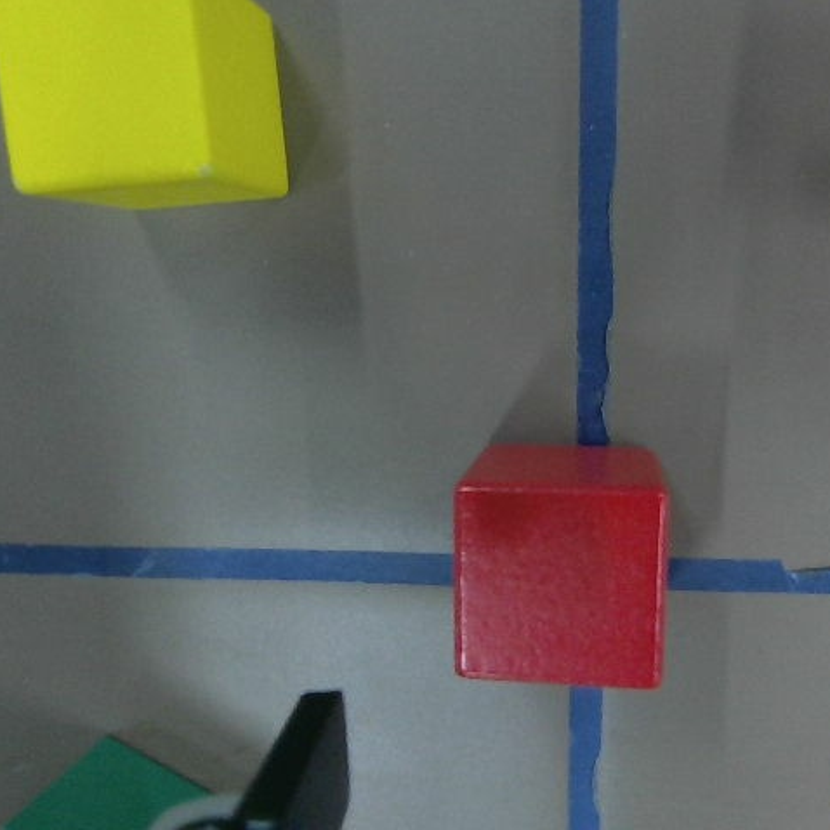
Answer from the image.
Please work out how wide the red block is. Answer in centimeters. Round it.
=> 5 cm
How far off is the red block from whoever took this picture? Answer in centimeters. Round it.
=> 19 cm
